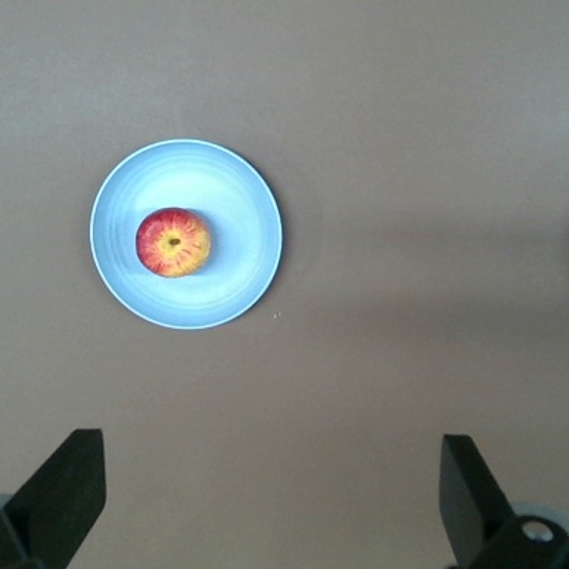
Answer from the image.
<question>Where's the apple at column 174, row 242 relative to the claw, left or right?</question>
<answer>left</answer>
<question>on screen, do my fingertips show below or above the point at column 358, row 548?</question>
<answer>above</answer>
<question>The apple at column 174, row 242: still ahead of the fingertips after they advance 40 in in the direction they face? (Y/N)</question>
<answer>N</answer>
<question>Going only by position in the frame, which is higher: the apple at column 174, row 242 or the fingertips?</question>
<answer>the apple at column 174, row 242</answer>
